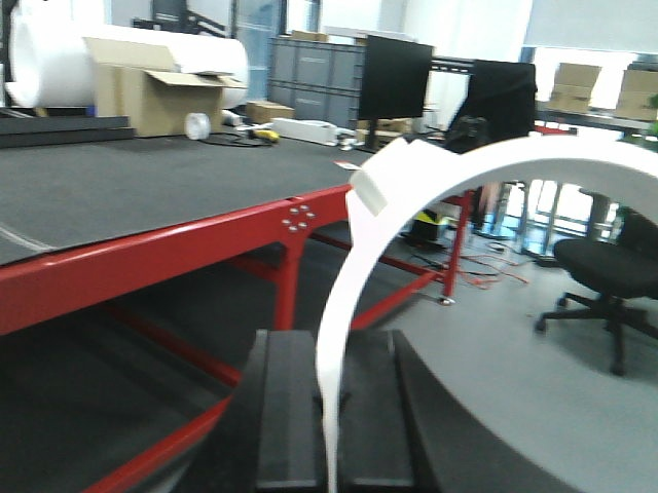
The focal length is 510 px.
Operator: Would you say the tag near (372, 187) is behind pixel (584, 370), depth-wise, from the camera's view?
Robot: no
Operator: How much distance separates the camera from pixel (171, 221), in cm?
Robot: It's 102.4 cm away.
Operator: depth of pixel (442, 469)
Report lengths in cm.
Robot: About 6.9 cm from the camera.
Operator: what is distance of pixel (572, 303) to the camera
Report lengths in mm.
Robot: Estimated at 2931 mm.
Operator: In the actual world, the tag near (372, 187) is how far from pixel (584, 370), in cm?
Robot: The distance is about 231.2 cm.
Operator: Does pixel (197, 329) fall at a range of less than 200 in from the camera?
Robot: yes
